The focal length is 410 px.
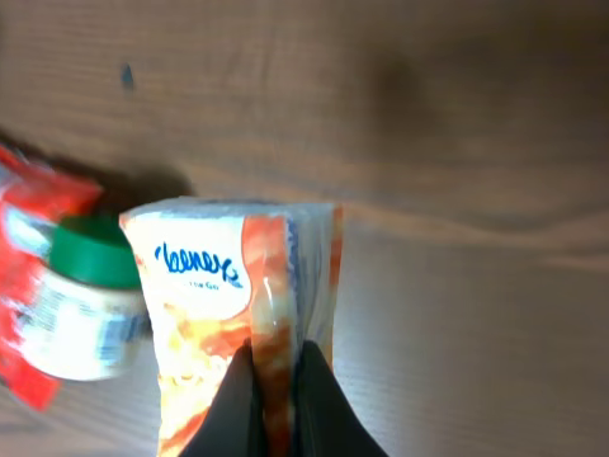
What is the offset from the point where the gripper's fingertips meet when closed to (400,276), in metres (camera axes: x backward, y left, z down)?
(-0.163, -0.066, -0.005)

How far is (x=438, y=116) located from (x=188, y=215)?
198 millimetres

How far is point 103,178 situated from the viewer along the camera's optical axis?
278 mm

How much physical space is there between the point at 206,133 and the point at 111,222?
3.25 inches

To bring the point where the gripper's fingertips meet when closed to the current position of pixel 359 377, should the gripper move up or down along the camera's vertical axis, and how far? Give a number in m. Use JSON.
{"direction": "down", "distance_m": 0.061}

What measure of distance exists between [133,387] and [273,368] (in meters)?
0.259

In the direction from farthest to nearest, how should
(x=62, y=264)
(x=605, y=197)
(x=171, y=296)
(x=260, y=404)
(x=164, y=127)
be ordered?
(x=164, y=127) > (x=605, y=197) > (x=62, y=264) > (x=171, y=296) > (x=260, y=404)

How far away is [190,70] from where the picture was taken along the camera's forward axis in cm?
26.2

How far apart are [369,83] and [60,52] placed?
213mm

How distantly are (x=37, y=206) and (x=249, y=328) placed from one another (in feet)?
0.738

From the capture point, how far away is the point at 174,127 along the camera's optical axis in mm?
267

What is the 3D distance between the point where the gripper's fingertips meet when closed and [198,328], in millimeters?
20

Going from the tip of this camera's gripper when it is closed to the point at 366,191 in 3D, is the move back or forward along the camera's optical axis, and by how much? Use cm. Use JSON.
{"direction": "forward", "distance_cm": 16.1}

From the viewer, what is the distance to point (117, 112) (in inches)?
10.68

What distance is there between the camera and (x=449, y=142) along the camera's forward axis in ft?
0.810

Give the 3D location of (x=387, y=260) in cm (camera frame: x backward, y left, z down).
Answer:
(-25.8, -5.0, 2.0)

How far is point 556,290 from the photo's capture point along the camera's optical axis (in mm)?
247

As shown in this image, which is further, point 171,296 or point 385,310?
point 385,310

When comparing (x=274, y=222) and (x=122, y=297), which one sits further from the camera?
(x=122, y=297)

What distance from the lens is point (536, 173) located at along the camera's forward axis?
9.56 inches

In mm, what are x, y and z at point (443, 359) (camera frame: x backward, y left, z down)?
(-259, -84, 80)

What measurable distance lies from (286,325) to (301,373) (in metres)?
0.010

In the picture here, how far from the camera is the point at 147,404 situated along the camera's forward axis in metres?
0.289

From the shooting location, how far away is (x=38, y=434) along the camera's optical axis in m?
0.305

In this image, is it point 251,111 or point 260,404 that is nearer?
point 260,404

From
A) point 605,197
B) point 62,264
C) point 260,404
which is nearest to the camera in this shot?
point 260,404

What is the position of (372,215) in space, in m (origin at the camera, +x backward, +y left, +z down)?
(-0.256, -0.041, -0.008)
